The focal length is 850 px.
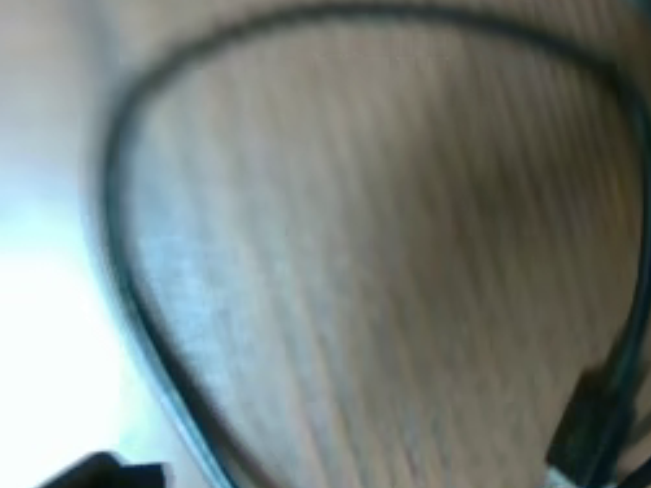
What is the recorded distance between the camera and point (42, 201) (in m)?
0.185

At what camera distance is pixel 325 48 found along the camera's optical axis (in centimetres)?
18.3

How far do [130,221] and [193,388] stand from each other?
1.50 inches

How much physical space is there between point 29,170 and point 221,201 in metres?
0.039

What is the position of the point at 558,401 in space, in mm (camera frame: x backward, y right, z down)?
(-192, 54, 37)

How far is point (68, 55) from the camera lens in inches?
7.18

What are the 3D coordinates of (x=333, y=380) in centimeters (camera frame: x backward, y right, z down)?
(-19.1, 0.2, 3.0)

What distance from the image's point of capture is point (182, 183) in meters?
0.185

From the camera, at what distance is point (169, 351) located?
18.9 cm

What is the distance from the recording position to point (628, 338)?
0.626ft

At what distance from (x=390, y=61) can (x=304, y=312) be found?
58mm

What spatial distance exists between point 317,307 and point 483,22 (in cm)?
7.3

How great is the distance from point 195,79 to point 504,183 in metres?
0.071

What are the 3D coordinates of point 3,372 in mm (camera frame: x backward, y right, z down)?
(-189, -66, 27)

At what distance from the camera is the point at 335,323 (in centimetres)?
18.9

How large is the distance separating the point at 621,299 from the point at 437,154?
2.17 inches

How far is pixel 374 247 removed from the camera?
188 millimetres

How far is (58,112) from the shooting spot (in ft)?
0.602
